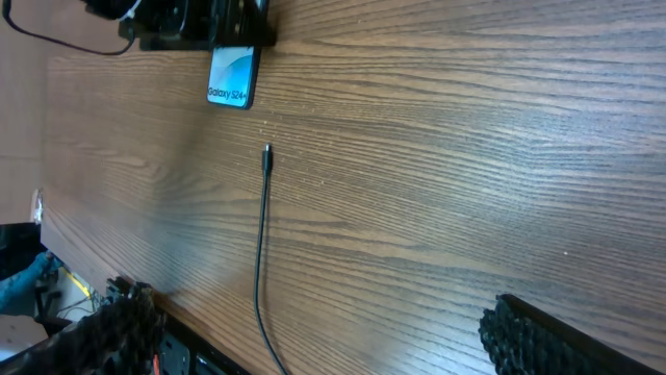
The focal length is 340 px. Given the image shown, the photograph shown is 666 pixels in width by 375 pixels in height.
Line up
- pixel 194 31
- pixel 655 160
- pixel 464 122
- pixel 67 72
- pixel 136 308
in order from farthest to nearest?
1. pixel 67 72
2. pixel 194 31
3. pixel 464 122
4. pixel 655 160
5. pixel 136 308

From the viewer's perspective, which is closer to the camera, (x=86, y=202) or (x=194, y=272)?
(x=194, y=272)

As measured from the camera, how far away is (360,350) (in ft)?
0.99

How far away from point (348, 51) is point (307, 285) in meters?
0.23

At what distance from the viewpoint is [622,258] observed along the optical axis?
0.646 ft

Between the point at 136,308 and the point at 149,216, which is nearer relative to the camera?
the point at 136,308

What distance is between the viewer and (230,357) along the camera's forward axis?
404mm

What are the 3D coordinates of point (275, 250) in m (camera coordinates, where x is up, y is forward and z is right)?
(-0.068, 0.359, -0.058)

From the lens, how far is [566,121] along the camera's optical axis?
0.21 meters

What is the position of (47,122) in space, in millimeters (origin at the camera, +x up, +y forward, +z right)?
(147, 775, -655)

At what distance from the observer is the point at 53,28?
73.3cm

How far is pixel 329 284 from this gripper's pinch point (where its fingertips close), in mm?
232

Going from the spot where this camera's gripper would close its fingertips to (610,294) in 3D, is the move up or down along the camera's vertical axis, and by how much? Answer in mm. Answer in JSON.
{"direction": "down", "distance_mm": 30}

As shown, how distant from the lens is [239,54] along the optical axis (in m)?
0.37

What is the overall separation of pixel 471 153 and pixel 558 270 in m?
0.09

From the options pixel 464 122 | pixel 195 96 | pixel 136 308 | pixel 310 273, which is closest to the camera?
pixel 136 308

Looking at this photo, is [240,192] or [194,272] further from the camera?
[194,272]

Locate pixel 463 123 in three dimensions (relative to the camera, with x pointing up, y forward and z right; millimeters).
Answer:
(46, 247, 98)

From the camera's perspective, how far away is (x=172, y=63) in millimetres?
467

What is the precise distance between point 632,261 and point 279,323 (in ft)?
0.98

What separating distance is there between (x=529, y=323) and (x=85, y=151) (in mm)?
777

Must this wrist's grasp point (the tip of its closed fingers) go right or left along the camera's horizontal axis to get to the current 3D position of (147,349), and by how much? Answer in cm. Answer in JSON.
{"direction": "left", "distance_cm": 4.7}

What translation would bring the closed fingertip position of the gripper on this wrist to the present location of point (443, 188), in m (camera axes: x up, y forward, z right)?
(0.033, 0.161, 0.087)

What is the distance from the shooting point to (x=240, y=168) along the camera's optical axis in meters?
0.39

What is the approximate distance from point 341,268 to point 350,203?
0.06m

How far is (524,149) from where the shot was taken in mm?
225

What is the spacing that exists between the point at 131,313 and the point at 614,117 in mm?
256
